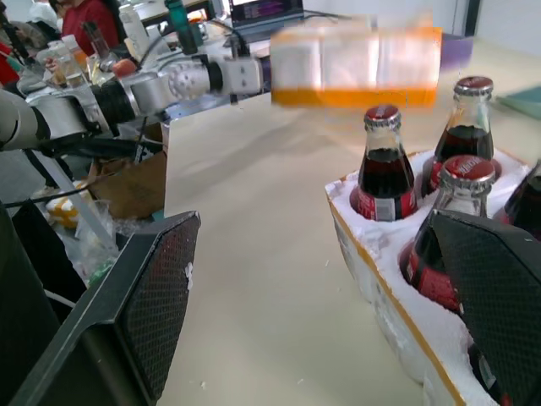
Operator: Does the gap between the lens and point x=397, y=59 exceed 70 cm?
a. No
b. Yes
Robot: a
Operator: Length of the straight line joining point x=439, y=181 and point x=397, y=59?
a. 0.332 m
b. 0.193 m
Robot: a
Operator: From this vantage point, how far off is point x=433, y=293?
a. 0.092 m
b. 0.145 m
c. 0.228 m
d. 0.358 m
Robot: c
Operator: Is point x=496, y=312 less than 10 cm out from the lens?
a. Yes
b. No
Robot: a
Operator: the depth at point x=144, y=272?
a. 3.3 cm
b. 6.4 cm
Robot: b
